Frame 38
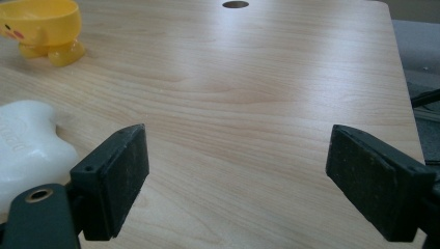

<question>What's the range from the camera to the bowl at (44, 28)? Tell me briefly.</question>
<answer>Roughly 9.3 inches.</answer>
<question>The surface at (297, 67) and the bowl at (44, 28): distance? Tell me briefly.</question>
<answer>Roughly 10.6 inches.</answer>
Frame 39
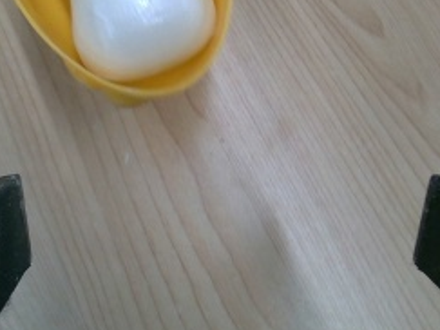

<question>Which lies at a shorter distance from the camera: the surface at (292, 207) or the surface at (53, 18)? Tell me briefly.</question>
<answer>The surface at (53, 18) sits closer.</answer>
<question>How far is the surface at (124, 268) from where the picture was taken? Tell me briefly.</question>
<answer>Roughly 6.5 inches.</answer>
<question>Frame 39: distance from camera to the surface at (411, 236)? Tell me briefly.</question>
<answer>Looks like 6.9 inches.</answer>
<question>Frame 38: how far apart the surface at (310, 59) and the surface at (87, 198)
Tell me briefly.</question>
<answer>Around 9.9 inches, point to point.</answer>
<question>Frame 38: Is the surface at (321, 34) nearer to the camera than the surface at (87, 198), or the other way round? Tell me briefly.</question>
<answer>It looks like the surface at (87, 198) is nearer.</answer>
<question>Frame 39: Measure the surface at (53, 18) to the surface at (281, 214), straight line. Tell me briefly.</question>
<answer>Around 4.7 inches, point to point.</answer>
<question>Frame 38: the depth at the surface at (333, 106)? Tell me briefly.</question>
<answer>Its depth is about 7.4 inches.</answer>
